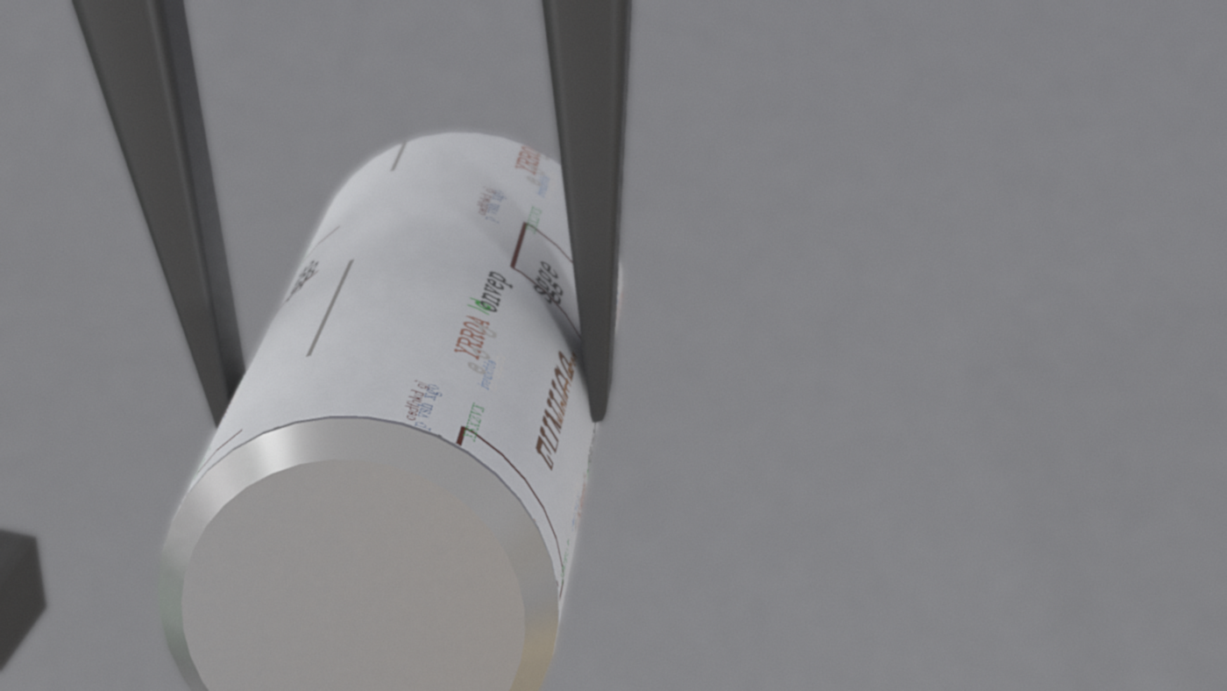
> what's the real distance the point at (601,235) to the can seen at (399,445)
Measure in inches.
2.4 in.
> Range to the point at (920,480)? Measure in inches.
79.6 in.
> If you measured from the camera, would the point at (690,247) or the can seen at (399,445) be closer?
The can seen at (399,445).
> From the viewpoint of this shot, is the point at (726,254) under 200 in away? (yes/no)
Yes.
> Depth reading at the point at (170,72)? Measure in inches.
17.0 in.
